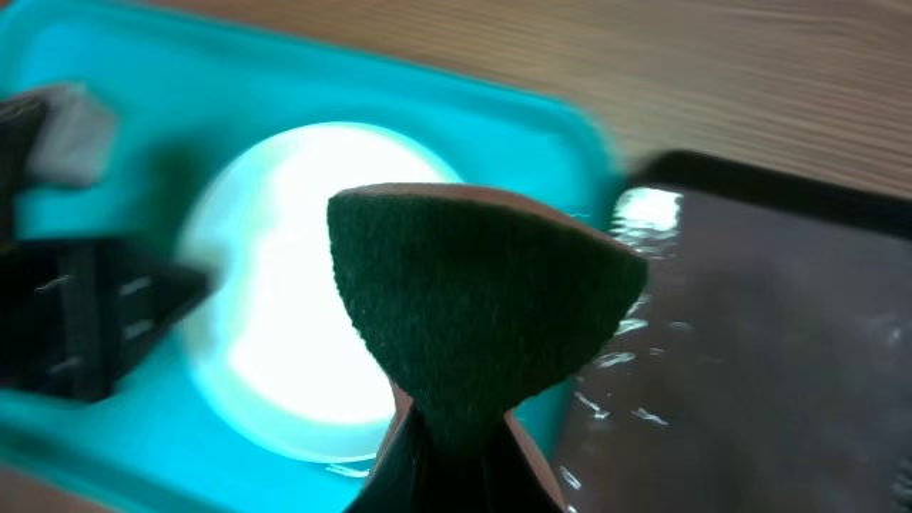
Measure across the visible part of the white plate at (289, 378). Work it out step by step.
Physical size ~ 19.8 cm
Edges: (255, 440), (342, 123)
Apparent size = sqrt((342 - 255)**2 + (440 - 123)**2) = 329 px
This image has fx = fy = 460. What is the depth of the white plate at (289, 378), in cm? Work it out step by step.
Distance = focal length * physical size / apparent size = 460 * 19.8 / 329 = 27.7 cm
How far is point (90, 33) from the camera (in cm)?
30.4
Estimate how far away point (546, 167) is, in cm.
25.7
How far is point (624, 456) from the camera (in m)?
0.250
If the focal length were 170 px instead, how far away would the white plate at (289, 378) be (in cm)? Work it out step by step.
Distance = focal length * physical size / apparent size = 170 * 19.8 / 329 = 10.2 cm
